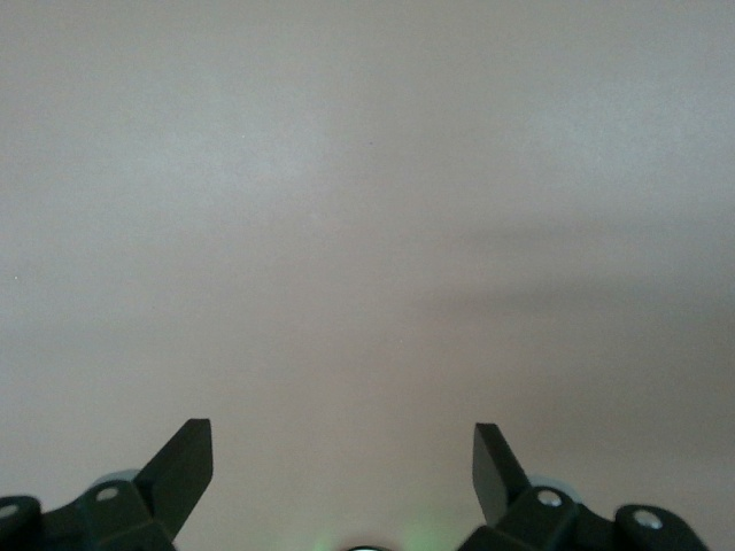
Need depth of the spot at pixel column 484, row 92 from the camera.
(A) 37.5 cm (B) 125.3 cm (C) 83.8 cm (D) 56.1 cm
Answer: (D) 56.1 cm
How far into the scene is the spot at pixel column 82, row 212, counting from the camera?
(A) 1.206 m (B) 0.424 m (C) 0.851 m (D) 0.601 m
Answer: (D) 0.601 m
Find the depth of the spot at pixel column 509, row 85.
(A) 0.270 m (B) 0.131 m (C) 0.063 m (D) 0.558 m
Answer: (D) 0.558 m
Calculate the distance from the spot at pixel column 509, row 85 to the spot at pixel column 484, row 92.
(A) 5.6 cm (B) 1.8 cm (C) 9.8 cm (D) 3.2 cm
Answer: (D) 3.2 cm
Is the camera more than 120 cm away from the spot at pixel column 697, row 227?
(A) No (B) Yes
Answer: (A) No
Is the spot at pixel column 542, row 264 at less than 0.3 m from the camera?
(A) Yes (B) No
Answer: (B) No
